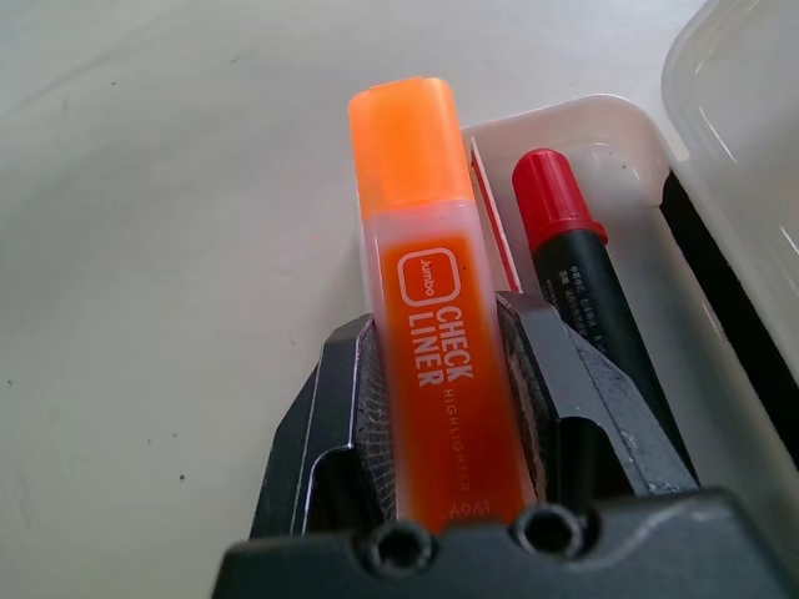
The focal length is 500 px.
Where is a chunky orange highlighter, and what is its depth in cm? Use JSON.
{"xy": [458, 456], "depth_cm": 8.6}
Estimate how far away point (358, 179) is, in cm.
11.0
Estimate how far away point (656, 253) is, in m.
0.137
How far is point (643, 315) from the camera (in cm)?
13.0
